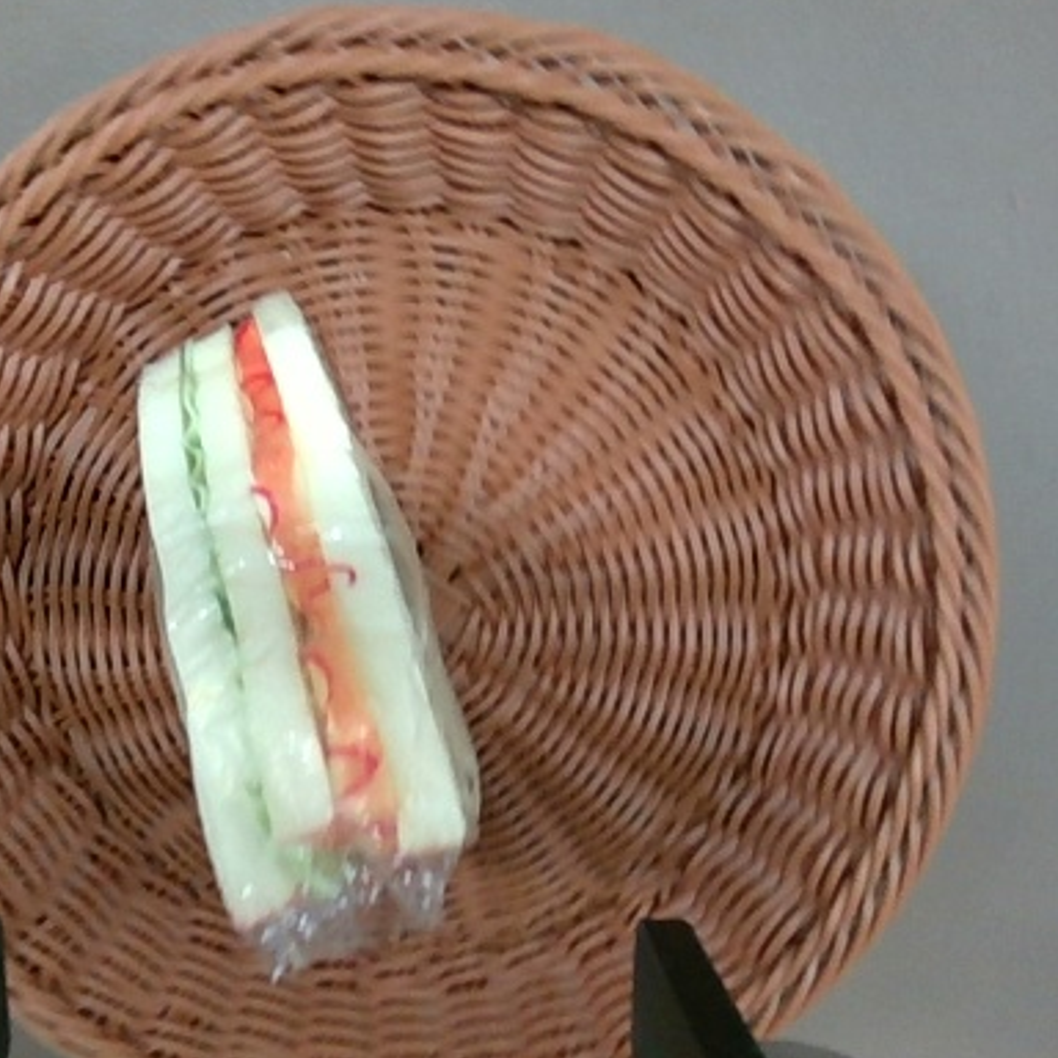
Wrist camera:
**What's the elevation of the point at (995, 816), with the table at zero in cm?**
0.0 cm

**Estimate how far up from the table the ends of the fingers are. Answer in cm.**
15.9 cm

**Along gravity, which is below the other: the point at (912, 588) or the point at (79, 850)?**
the point at (79, 850)

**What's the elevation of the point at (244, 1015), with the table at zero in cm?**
3.3 cm

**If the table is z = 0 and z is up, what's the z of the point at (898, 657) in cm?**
4.7 cm

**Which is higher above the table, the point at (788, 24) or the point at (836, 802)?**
the point at (836, 802)

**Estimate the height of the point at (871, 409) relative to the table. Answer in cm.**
4.8 cm

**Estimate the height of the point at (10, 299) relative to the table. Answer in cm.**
4.3 cm

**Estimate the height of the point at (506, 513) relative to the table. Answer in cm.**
1.6 cm

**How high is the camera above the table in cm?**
30.8 cm

